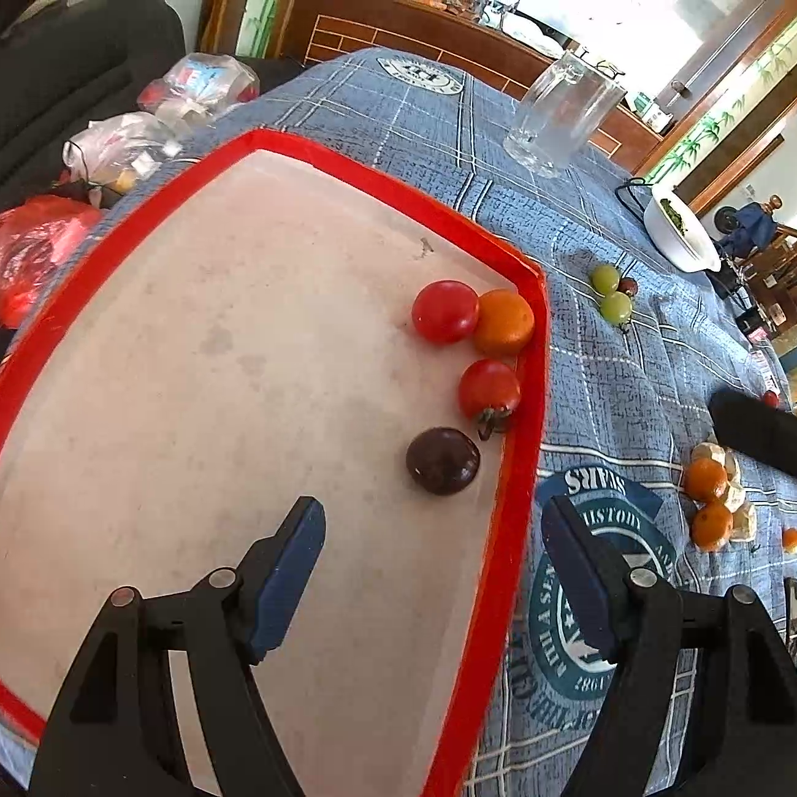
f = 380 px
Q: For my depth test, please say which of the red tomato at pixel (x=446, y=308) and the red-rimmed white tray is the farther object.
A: the red tomato
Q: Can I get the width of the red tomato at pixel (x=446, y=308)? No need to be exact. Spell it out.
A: thirty-one millimetres
